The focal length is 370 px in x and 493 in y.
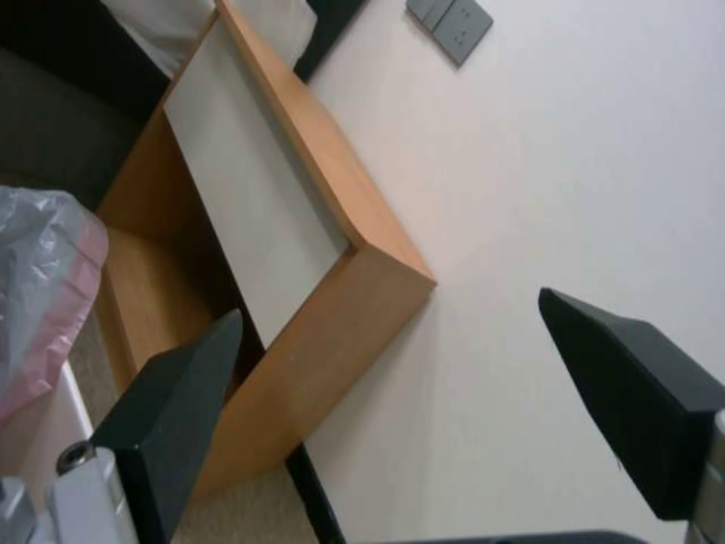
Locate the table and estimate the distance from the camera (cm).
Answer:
(340,248), 42.3 cm

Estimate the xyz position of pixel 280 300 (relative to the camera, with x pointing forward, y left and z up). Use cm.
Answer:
(45.9, 10.3, -2.6)

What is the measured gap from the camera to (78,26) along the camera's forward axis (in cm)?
52.8

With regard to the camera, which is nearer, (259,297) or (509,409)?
(259,297)

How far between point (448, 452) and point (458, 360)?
129 millimetres

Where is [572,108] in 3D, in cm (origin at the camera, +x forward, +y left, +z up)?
(62.6, -36.0, 21.2)

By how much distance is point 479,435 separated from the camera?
2.145 feet

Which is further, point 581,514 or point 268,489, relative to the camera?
point 268,489

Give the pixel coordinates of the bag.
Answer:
[45,287]

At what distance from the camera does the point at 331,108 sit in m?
0.85

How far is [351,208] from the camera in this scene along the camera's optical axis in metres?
0.44

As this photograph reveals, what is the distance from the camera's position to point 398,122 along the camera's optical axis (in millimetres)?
775

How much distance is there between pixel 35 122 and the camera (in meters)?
0.61

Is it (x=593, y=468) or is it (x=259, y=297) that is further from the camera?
(x=593, y=468)

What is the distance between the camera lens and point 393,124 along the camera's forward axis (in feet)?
2.56

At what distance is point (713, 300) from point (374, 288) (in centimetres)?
48.8

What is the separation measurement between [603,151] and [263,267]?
0.56 m

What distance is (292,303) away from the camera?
0.45 m

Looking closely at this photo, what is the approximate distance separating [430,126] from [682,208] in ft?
1.39
